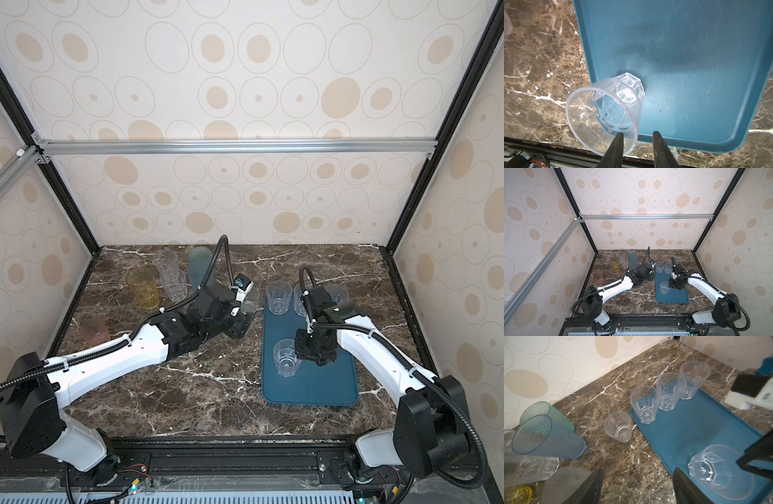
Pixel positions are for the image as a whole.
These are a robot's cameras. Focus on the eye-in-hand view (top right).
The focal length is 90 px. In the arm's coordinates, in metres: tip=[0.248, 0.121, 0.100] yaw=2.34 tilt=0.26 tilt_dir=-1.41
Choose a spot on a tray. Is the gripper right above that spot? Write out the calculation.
Tray: pixel (693, 58)
Going straight down, the gripper lands at: (639, 132)
Gap right in the picture ≈ 0.065 m
Gap up in the picture ≈ 0.068 m
Picture right, in the arm's axes = (cos(yaw), sin(yaw)) = (cos(2.34), sin(2.34)) = (-0.696, 0.718)
Picture up, in the arm's axes = (-sin(yaw), cos(yaw)) = (-0.718, -0.696)
Move = gap right × picture right + gap up × picture up = 0.065 × (-0.696, 0.718) + 0.068 × (-0.718, -0.696) = (-0.094, -0.001) m
New position = tip + move = (0.248, 0.121) + (-0.094, -0.001) = (0.154, 0.120) m
Length of the move = √((-0.094)² + (-0.001)²) = 0.094 m
Lined up (within 0.02 m)? 0.094 ≥ 0.02, so no
